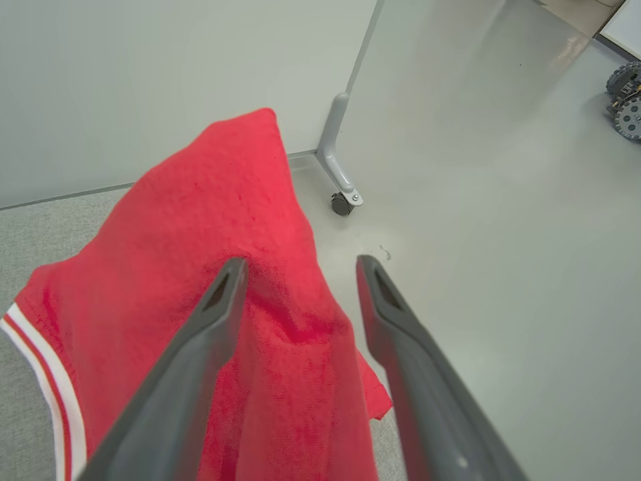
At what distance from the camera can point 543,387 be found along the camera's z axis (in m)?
0.803

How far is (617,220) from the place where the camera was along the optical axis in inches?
49.48

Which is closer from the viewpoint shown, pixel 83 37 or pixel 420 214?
pixel 83 37

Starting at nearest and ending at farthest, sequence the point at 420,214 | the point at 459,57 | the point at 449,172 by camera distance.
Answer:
the point at 420,214
the point at 449,172
the point at 459,57

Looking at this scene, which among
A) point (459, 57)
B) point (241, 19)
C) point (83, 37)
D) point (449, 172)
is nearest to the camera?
point (83, 37)

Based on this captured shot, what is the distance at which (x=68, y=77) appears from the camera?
0.459 metres

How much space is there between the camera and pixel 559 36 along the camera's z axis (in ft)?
7.831

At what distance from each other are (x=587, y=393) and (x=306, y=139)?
92.0 cm

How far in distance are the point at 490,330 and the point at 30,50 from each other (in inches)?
41.48

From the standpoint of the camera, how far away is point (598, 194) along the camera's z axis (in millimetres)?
1319

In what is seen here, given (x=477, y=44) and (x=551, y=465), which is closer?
(x=551, y=465)

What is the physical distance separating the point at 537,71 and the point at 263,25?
1.930 meters

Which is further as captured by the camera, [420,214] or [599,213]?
[599,213]

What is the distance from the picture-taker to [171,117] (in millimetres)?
605

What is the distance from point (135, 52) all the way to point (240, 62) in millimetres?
182

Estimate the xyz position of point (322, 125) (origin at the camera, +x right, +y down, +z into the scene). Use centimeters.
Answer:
(0.5, -29.2, 84.1)

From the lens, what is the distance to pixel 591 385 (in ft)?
2.755

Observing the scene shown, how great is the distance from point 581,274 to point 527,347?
36.9cm

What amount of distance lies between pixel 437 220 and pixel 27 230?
3.119 ft

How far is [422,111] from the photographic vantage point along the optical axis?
1.311 meters

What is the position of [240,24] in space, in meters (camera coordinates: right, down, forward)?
(-0.134, -0.365, 0.539)

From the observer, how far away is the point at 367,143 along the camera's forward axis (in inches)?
44.74

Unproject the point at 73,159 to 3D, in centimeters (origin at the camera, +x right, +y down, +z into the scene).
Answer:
(-45.7, -15.0, 56.2)
